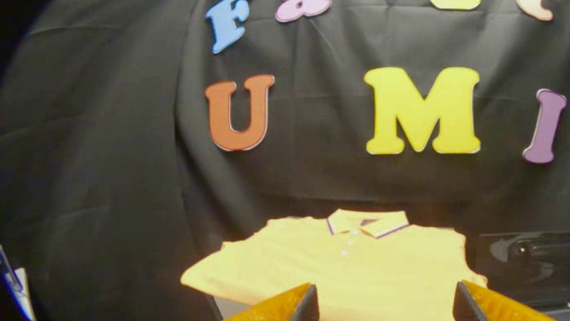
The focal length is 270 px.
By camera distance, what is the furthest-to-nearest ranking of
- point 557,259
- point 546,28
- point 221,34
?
point 221,34 → point 546,28 → point 557,259

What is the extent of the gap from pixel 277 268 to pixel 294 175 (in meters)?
0.599

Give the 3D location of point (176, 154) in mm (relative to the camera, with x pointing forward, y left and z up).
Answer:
(1084, 473, 37)

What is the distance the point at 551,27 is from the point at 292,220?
113.1 cm

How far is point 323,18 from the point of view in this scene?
2.788 ft

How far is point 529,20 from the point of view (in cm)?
53.3

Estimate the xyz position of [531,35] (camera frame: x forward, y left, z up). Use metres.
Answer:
(0.541, -0.761, 0.545)

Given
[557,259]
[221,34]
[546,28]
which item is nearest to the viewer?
[557,259]

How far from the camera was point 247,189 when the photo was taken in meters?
1.035

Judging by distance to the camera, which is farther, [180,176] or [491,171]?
[180,176]

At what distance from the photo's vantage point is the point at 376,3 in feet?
2.511

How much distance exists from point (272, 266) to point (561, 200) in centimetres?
97.0

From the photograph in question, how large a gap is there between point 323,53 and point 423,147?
0.489m

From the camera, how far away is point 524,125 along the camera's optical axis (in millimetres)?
601

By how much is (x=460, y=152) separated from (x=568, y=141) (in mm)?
434

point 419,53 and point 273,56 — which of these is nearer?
point 419,53

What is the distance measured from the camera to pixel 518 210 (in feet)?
2.122

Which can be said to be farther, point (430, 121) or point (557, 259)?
point (430, 121)

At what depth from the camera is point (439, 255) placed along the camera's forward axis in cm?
33.5

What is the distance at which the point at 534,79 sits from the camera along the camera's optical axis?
56.4 centimetres

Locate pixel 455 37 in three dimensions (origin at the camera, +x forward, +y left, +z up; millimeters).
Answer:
(666, -494, 482)

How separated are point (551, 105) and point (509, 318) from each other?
0.938 m

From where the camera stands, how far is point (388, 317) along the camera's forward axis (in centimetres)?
22.4
